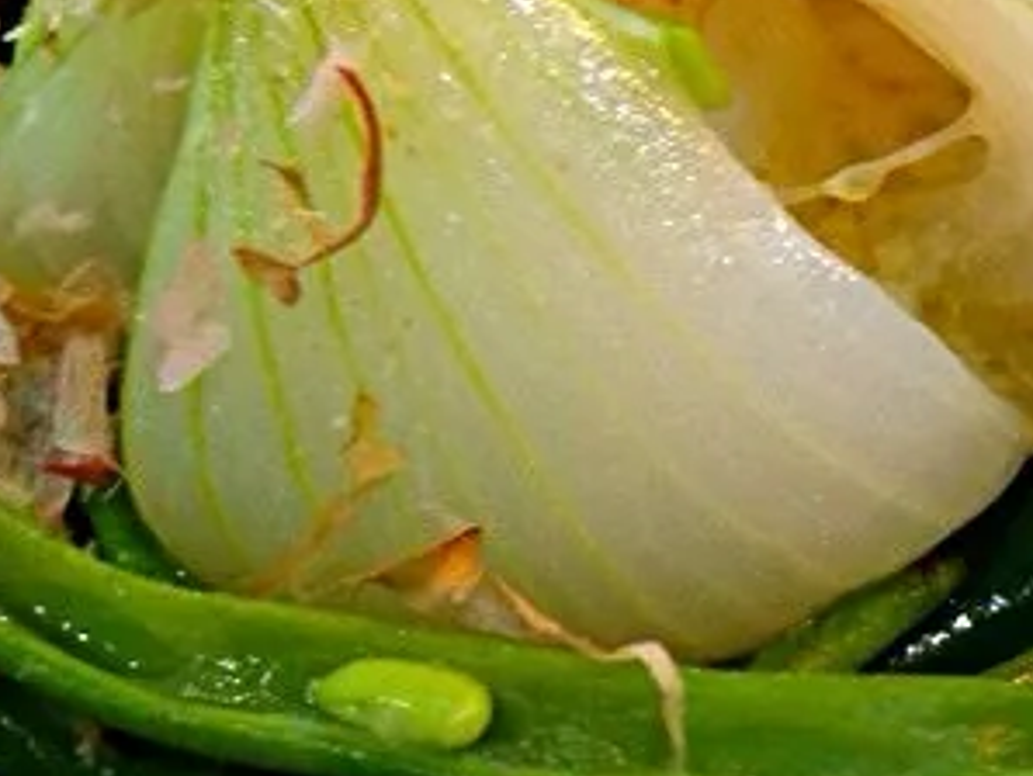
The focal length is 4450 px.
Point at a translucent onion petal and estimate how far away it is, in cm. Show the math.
Location: (500, 292)
Edge pixels: (209, 36), (854, 583)
Apparent size = √((854 - 209)² + (583 - 36)²) = 846 px
True size ≈ 4.5 cm
Distance from the camera = focal length × true size / apparent size = 4450 × 4.5 / 846 = 23.7 cm
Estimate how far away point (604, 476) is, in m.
0.234
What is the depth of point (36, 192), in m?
0.254
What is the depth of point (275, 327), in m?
0.237
